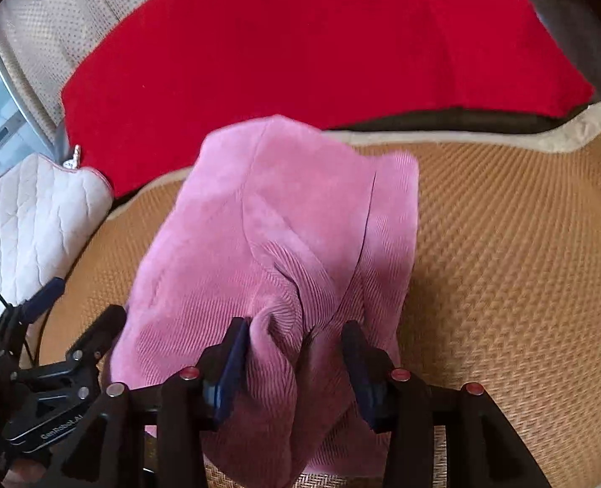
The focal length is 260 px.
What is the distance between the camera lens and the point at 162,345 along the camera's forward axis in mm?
110

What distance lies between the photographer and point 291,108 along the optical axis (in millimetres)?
389

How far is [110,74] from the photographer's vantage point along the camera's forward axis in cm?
44.7

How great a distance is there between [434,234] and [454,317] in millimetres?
80

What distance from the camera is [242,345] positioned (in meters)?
0.094

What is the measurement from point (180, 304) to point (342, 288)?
3.40 inches

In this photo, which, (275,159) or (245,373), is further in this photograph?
(275,159)

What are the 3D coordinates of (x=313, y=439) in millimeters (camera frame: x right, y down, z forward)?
(6, 86, 90)

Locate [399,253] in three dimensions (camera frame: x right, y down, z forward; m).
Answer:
(0.058, 0.005, 0.144)

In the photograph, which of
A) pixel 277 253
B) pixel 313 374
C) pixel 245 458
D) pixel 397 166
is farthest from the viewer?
pixel 397 166

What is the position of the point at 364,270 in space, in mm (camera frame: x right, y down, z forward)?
(36, 15, 143)

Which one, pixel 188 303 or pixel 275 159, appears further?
pixel 275 159

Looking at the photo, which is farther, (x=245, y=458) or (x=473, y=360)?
(x=473, y=360)

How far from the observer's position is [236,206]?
0.161 meters

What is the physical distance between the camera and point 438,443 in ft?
0.345

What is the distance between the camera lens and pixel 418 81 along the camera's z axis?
31.0 cm

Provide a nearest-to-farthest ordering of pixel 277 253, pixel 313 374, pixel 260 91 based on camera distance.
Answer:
pixel 313 374 < pixel 277 253 < pixel 260 91

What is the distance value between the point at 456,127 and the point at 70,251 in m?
0.781

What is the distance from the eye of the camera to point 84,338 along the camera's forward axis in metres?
0.105

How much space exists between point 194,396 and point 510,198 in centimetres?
30.3

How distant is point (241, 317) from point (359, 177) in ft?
0.406

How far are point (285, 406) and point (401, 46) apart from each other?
1.515 feet

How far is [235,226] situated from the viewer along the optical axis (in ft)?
0.496
